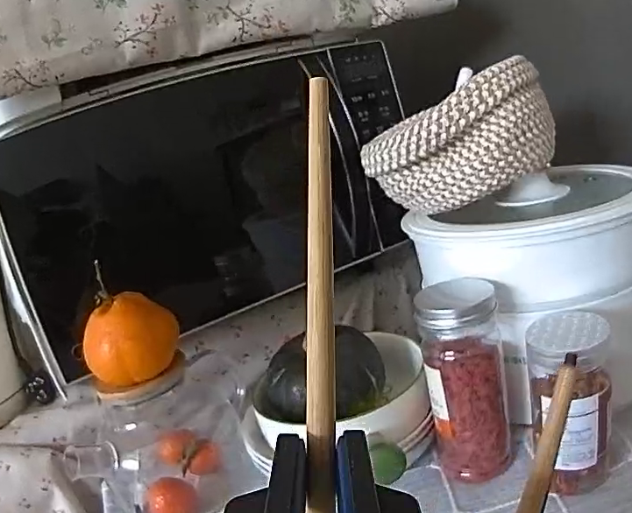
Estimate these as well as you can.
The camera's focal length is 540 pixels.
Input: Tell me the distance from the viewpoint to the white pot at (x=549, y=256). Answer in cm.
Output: around 34.6 cm
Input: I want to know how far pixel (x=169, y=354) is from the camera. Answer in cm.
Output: around 40.7 cm
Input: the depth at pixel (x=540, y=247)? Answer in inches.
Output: around 13.6 in
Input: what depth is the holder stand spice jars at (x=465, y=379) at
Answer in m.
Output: around 0.347 m
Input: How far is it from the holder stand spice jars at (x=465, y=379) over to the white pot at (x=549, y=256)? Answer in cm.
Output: around 10.2 cm
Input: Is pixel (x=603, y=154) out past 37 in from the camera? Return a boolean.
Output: false
